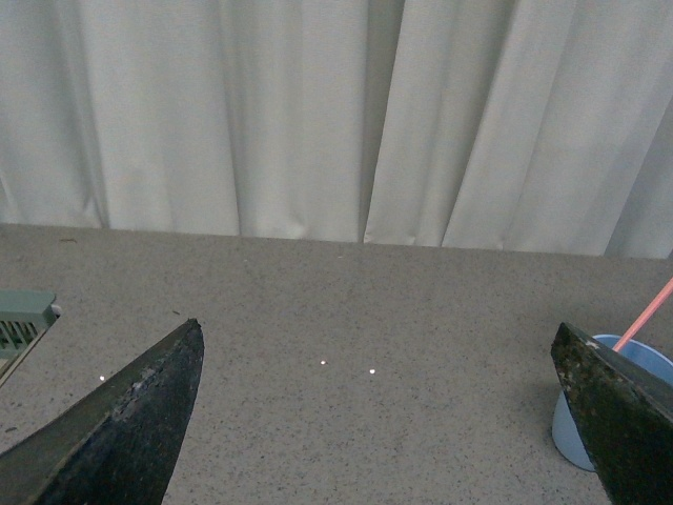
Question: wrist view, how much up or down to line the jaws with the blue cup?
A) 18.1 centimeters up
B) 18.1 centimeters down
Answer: B

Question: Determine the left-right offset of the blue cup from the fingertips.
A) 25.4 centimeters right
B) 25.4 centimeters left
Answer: A

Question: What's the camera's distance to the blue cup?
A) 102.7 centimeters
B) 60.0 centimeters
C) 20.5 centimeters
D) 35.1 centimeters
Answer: D

